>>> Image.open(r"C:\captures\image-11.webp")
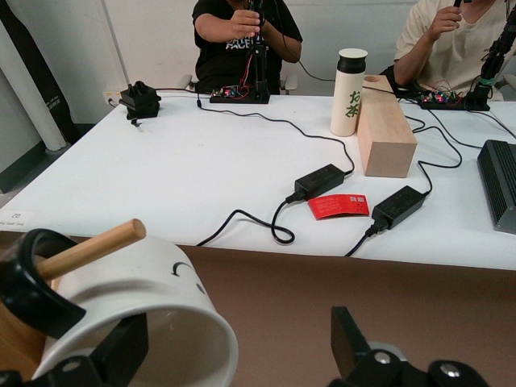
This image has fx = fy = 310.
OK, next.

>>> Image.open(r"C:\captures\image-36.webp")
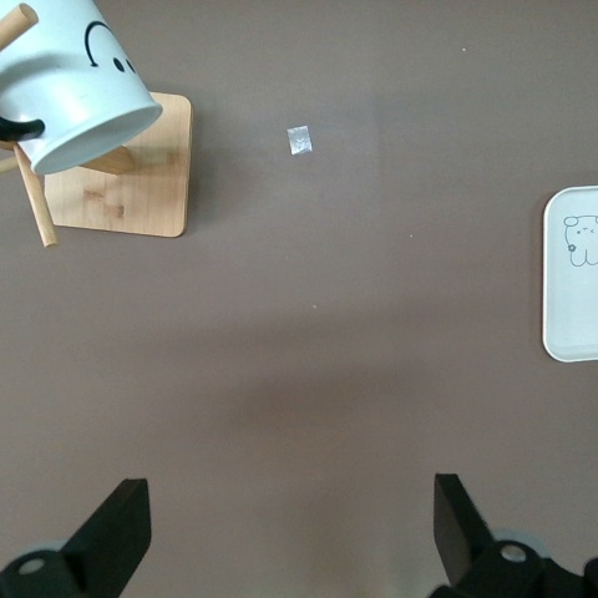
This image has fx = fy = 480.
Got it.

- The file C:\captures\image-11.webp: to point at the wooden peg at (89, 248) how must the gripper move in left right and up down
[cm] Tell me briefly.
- 6.5 centimeters to the left and 4.2 centimeters up.
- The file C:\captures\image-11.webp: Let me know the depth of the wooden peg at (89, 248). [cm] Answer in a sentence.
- The wooden peg at (89, 248) sits about 13.6 centimeters away.
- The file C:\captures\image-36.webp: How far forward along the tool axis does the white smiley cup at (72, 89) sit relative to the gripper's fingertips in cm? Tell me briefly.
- 13.4 centimeters in the pointing direction.
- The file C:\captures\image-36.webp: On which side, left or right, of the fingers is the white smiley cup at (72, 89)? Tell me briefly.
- Left, no doubt.
